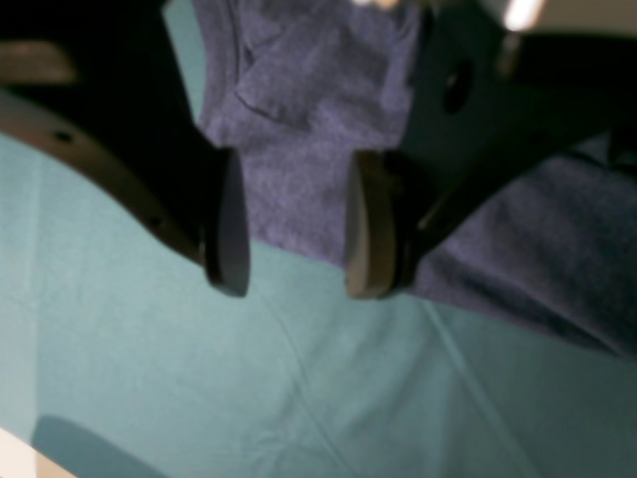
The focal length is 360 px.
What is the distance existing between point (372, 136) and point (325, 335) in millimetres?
172

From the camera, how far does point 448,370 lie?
29.0cm

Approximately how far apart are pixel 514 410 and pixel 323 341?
152 mm

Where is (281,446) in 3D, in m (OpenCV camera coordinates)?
(-0.037, 0.209, 0.362)

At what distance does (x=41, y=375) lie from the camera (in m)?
0.44

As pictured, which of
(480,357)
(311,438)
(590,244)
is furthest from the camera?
(311,438)

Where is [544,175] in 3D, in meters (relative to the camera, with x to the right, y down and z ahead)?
(0.132, -0.037, 0.220)

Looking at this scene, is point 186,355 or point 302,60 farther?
point 186,355

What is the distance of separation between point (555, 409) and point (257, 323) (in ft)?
0.78

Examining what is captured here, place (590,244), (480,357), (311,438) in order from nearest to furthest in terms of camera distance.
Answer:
(590,244) → (480,357) → (311,438)

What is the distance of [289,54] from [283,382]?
0.28 m

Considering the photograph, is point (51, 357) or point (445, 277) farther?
point (51, 357)

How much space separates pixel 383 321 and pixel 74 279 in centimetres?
32.6

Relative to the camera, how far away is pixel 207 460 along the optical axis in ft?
1.31

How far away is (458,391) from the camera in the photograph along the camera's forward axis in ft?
0.96

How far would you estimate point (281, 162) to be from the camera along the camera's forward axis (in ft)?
0.86

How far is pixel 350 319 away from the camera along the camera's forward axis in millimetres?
300

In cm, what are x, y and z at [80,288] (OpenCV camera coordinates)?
(-25.6, 5.3, 37.7)

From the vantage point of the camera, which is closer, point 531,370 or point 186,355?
point 531,370

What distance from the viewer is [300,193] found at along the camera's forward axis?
265 millimetres

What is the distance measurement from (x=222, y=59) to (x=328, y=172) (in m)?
0.12

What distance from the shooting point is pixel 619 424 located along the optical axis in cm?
26.7

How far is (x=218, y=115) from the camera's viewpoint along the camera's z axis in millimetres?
262
